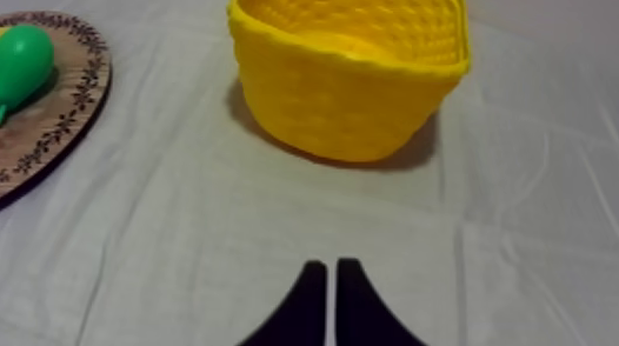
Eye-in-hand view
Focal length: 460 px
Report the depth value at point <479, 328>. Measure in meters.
0.281 meters from the camera.

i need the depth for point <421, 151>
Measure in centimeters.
That's 39.3 centimeters.

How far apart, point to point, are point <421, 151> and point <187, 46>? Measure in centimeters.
Looks like 25.7 centimeters.

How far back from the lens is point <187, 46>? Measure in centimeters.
44.9 centimeters or so.

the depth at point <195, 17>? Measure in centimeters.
Roughly 49.1 centimeters from the viewpoint.

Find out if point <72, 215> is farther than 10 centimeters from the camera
Yes.

